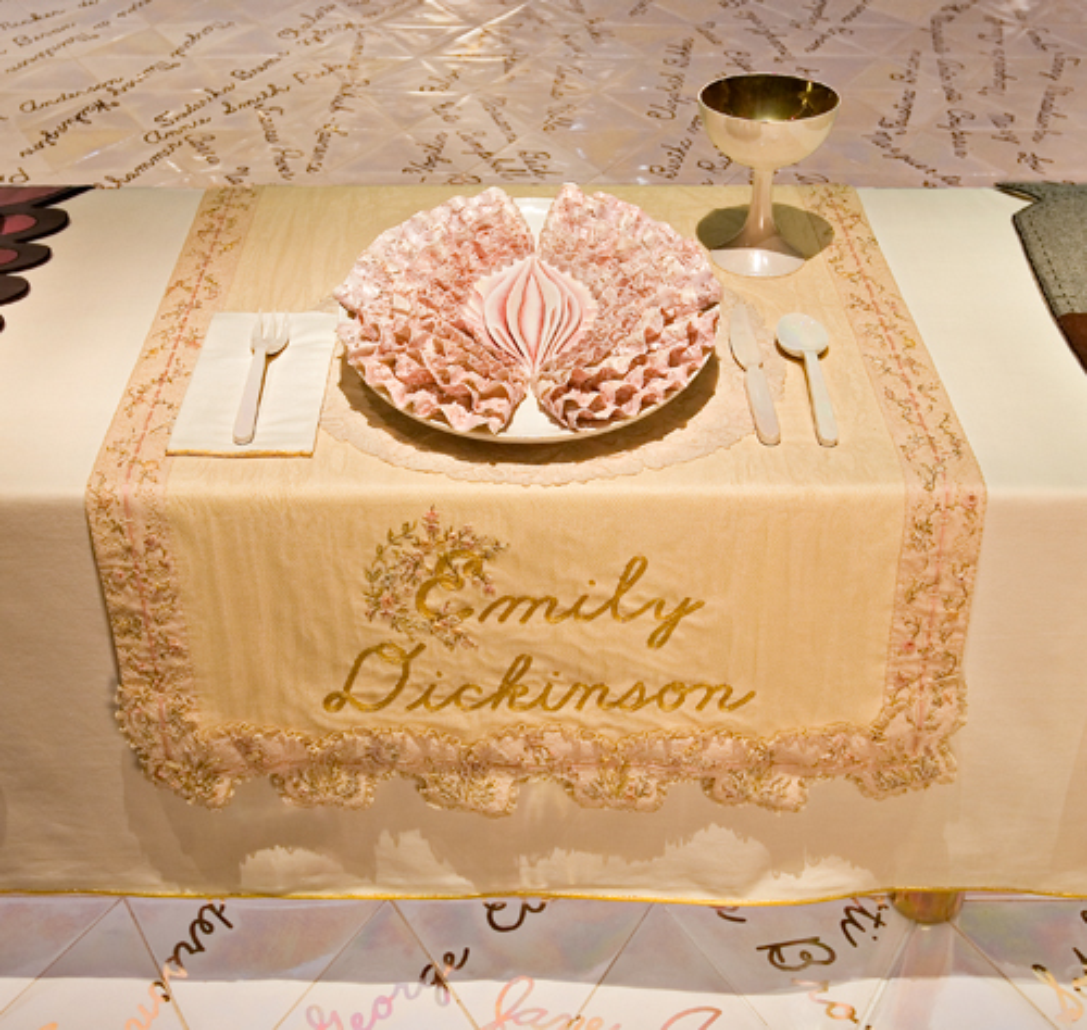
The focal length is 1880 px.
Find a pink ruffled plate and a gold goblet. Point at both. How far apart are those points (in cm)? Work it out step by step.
Pink ruffled plate: pixel (529, 316), depth ≈ 174.1 cm
Gold goblet: pixel (764, 148), depth ≈ 183.8 cm
Offset in the image plane ≈ 28.8 cm
Depth offset = 183.8 - 174.1 = 9.7 cm
Total distance = √(offset in the image plane² + depth offset²) = √(28.8² + 9.7²) = 30.4 cm
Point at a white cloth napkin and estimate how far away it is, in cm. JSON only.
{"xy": [277, 394], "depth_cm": 175.3}
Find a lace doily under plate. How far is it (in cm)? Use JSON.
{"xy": [566, 457], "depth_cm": 168.1}
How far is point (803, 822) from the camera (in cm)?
187.7
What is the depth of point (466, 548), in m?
1.68
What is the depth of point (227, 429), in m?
1.72
